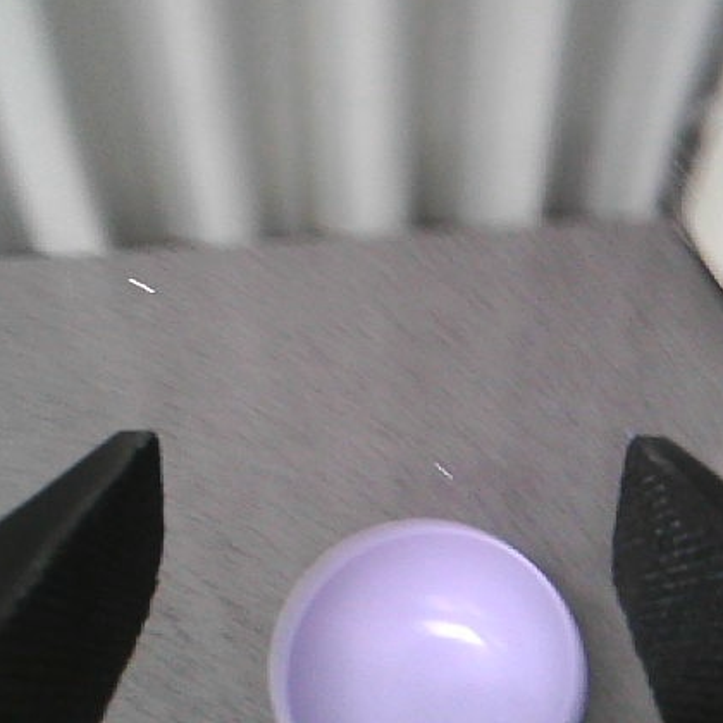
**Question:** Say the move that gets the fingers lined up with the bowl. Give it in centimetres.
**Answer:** right: 1.6 and down: 24.8

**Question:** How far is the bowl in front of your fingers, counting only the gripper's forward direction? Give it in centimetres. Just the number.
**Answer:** 24.7

